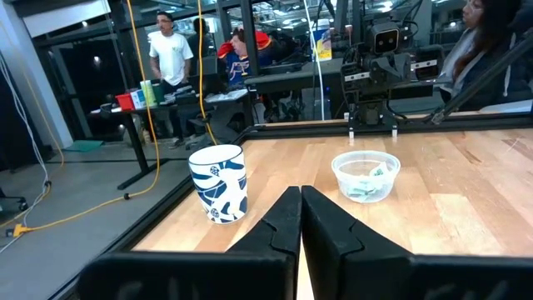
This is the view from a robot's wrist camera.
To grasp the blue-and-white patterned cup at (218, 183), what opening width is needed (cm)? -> I'd put it at 8cm.
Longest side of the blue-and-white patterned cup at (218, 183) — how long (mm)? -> Roughly 126mm at its longest.
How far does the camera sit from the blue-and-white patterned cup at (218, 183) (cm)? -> Estimated at 39cm.
